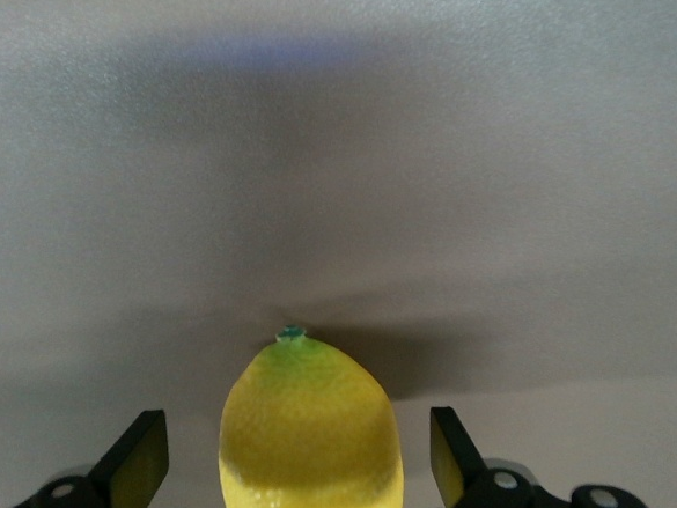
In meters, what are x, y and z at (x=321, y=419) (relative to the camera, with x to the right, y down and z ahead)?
(-0.005, 0.048, 0.129)

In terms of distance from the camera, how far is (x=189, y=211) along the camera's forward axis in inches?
5.72

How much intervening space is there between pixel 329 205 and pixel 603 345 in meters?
0.106

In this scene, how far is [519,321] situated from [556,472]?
77 millimetres

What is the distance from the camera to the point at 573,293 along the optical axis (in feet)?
0.484

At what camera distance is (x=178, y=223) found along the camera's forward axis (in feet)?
0.484

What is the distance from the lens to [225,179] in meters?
0.140

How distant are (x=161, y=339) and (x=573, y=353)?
150mm

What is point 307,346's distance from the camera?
0.150m

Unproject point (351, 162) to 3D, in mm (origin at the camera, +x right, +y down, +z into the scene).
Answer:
(4, -27, 135)

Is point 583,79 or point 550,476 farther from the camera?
point 550,476

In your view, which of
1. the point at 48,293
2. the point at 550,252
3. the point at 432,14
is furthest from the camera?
the point at 48,293

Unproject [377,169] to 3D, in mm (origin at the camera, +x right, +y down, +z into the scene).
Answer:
(12, -25, 135)

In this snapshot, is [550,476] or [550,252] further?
[550,476]

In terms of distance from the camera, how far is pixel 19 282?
0.163 metres

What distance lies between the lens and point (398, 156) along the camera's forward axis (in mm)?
133

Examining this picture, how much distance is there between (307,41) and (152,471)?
0.135 m

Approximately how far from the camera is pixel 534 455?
179 millimetres

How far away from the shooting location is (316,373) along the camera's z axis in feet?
0.460

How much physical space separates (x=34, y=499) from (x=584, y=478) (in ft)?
0.630

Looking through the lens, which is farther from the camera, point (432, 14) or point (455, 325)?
point (455, 325)

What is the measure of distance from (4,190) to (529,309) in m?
0.181

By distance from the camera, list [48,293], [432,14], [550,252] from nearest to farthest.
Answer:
[432,14], [550,252], [48,293]
